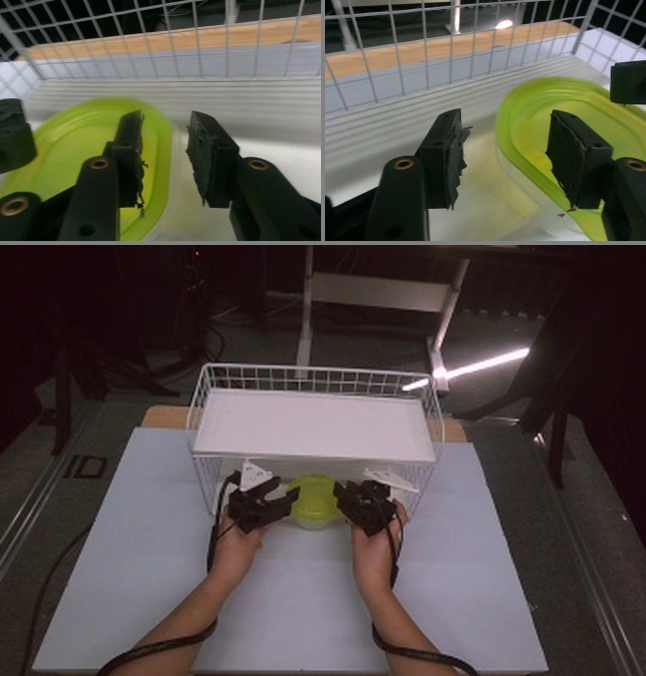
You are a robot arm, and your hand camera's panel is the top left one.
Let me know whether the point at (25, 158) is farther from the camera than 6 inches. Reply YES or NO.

NO

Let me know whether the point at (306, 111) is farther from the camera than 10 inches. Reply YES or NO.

NO

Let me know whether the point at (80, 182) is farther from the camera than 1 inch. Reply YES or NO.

YES

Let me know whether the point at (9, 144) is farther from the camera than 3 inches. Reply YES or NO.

YES

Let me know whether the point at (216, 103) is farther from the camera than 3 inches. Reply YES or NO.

YES

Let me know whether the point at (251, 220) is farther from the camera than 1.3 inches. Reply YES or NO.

YES

